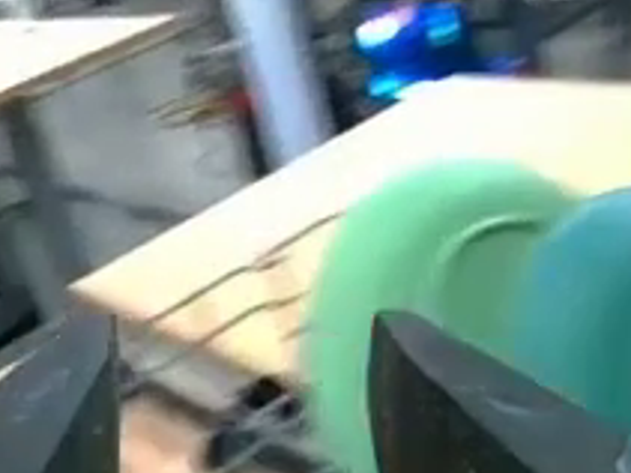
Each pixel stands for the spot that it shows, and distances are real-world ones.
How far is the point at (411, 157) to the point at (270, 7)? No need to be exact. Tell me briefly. Best guess: 1.04 m.
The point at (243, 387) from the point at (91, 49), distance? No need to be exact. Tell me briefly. Estimated: 1.83 m.
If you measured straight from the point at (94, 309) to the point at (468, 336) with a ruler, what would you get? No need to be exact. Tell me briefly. My estimate is 0.72 m.
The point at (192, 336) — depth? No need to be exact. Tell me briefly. Its depth is about 1.04 m.
